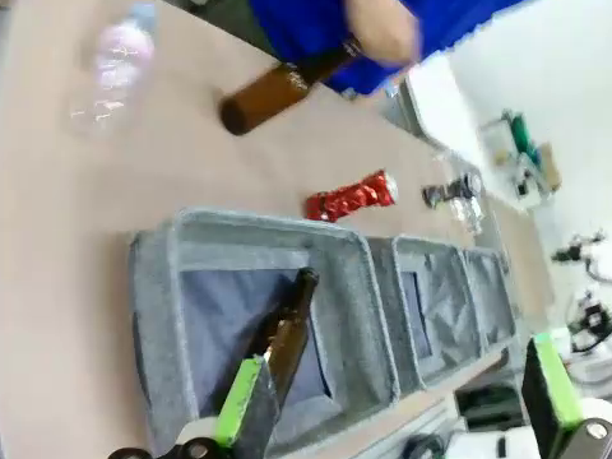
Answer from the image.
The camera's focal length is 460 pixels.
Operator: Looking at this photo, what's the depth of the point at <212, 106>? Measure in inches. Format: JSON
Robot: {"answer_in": 21.8}
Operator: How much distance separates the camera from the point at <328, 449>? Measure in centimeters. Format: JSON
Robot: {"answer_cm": 50.7}
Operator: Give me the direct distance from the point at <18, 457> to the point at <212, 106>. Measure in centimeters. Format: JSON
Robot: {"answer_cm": 44.1}
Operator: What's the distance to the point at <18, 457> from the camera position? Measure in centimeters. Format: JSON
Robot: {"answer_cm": 26.2}
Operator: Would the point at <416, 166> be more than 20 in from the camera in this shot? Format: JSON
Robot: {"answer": true}
